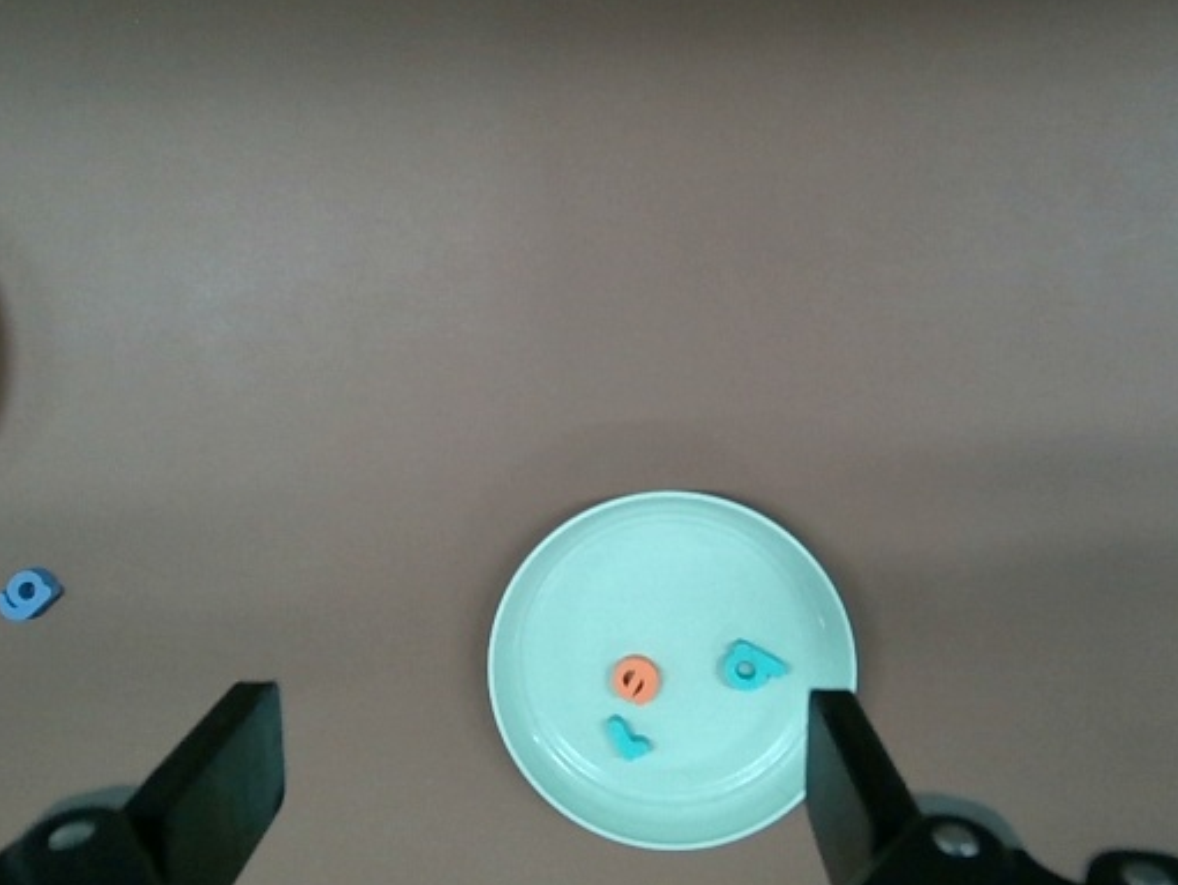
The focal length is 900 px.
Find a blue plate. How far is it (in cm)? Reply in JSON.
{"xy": [680, 581], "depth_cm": 49.7}
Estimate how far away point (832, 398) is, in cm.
49.1
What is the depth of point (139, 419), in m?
0.516
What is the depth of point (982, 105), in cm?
47.7
